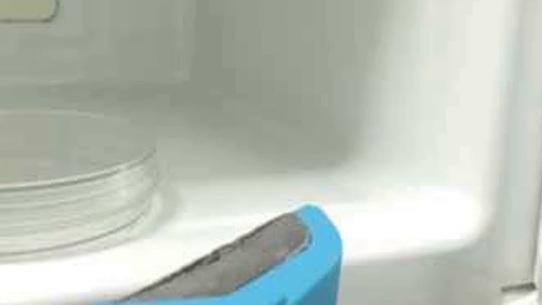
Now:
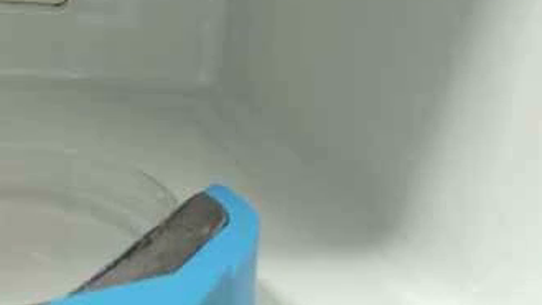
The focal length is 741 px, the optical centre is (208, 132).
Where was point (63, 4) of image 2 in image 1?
[51, 19]
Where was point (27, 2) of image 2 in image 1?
[19, 19]
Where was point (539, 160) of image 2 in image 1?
[450, 57]
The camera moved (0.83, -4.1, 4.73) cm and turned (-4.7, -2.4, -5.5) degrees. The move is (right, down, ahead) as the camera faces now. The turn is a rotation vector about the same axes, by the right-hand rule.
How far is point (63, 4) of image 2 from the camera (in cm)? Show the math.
Same point in image 1: (51, 19)
Lens distortion: small
With the camera's turn undone = (51, 19) rotated by (4.7, 2.4, 5.5) degrees = (95, -56)
Shift in y = -56 − 4 = -60 px
Pixels from centre = -56 − 132 = -188 px
Depth = (focal length × move down − pixels from centre × move ahead) / shift = (741 × (-4.1) − (-188) × 4.73) / (-60) = (-3038.1 − (-889.24)) / (-60) = -2148.86 / (-60) = 35.8 cm
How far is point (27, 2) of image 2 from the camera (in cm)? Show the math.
Same point in image 1: (19, 19)
Lens distortion: small
With the camera's turn undone = (19, 19) rotated by (4.7, 2.4, 5.5) degrees = (63, -59)
Shift in y = -59 − 2 = -61 px
Pixels from centre = -59 − 132 = -191 px
Depth = (focal length × move down − pixels from centre × move ahead) / shift = (741 × (-4.1) − (-191) × 4.73) / (-61) = (-3038.1 − (-903.43)) / (-61) = -2134.67 / (-61) = 35.0 cm
